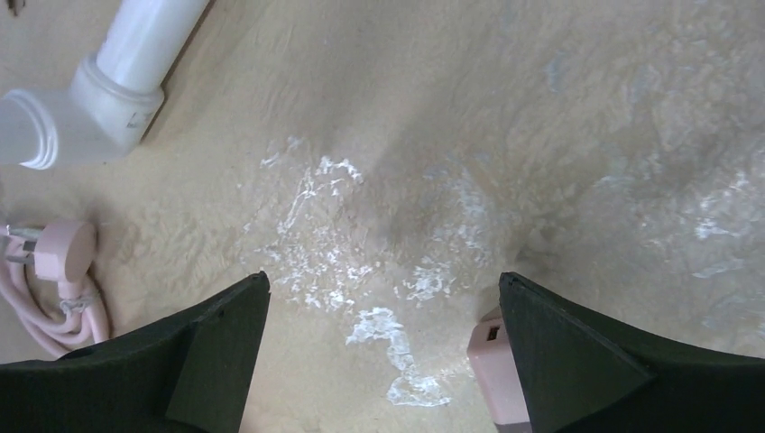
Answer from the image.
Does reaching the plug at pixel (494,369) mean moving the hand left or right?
Right
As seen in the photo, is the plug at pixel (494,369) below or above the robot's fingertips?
Below
